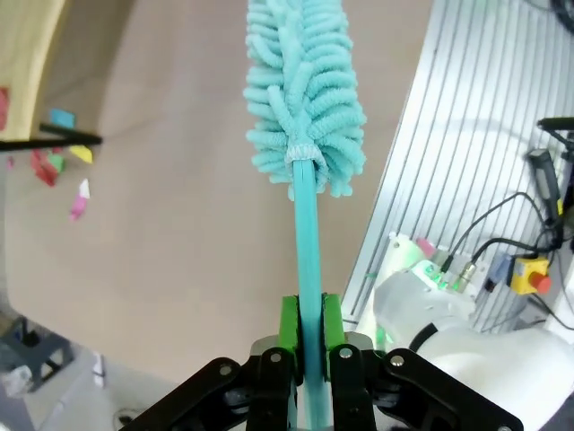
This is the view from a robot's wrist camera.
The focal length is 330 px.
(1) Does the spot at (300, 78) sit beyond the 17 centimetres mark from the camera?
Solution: No.
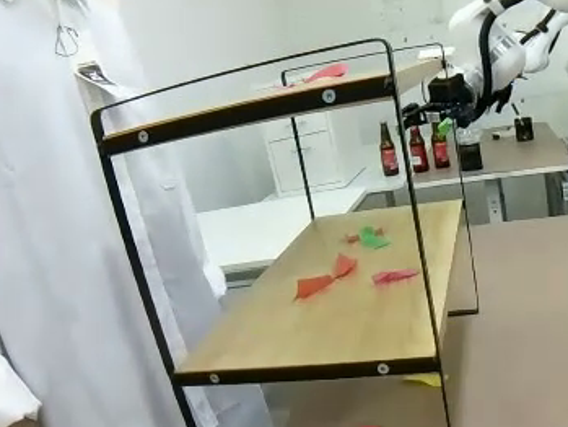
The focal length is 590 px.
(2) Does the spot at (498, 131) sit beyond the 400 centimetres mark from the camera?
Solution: No.
